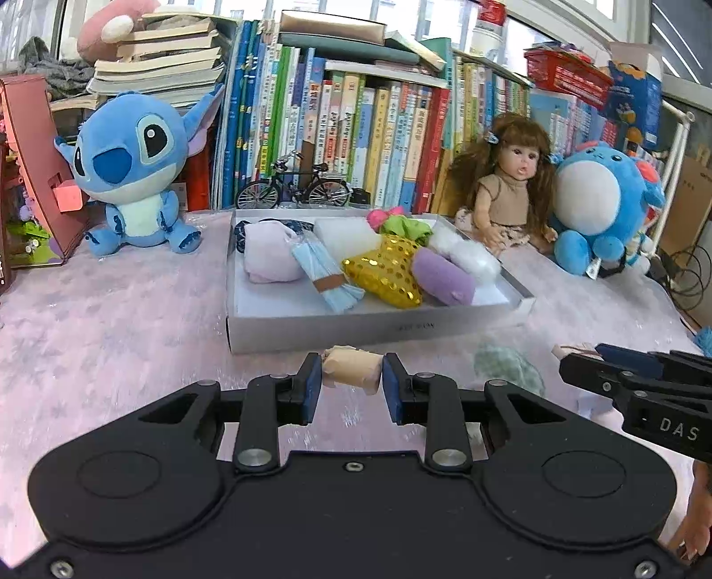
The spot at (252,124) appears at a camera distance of 426 mm.
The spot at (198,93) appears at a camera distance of 351 mm.
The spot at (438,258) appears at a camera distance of 309 mm.
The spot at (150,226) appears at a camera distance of 335 mm.
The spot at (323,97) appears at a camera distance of 452 mm.
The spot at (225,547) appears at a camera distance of 35 mm.
